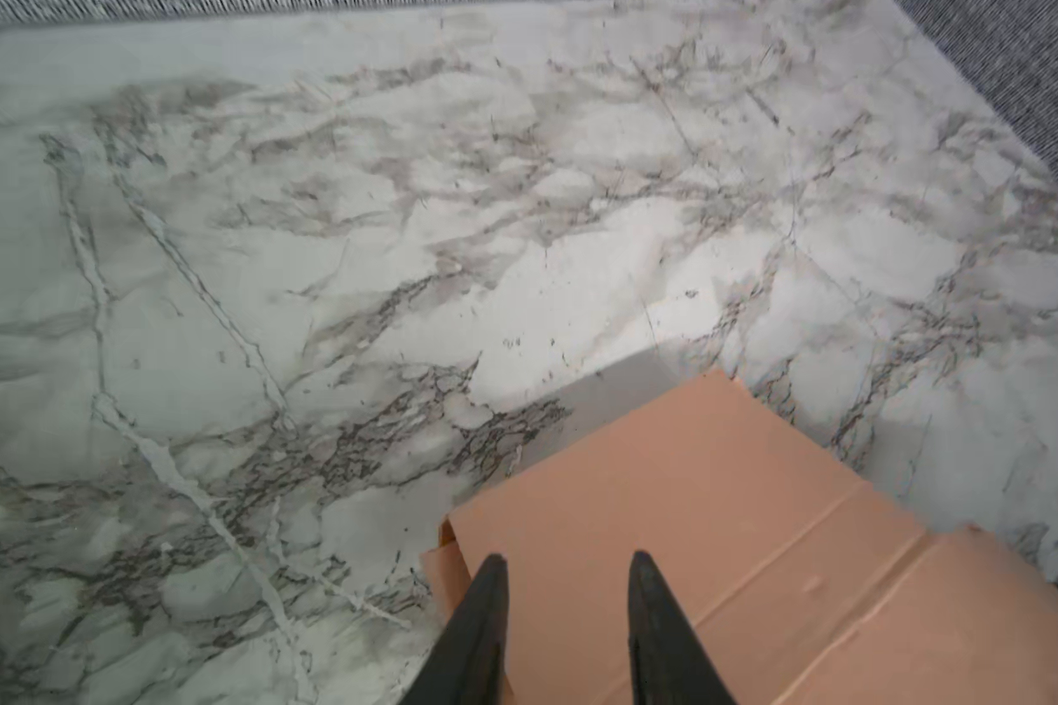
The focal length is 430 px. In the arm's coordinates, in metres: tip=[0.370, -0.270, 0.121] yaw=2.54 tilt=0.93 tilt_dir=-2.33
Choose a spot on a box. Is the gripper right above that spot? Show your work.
Box: pixel (837, 605)
Going straight down, the gripper lands at: (526, 571)
Error right in the image ≈ 0.088 m
Error up in the image ≈ -0.009 m
Image right, in the arm's axes = (cos(yaw), sin(yaw)) = (cos(2.54), sin(2.54)) = (-0.824, 0.566)
Image up, in the arm's axes = (-sin(yaw), cos(yaw)) = (-0.566, -0.824)
Move = error right * image right + error up * image up = 0.088 * (-0.824, 0.566) + (-0.009) * (-0.566, -0.824) = (-0.067, 0.057) m
Goal = tip + move = (0.370, -0.270) + (-0.067, 0.057) = (0.303, -0.213) m
Distance to move = sqrt((-0.067)^2 + 0.057^2) = 0.088 m
Lined up (within 0.02 m)? 0.088 >= 0.02, so no
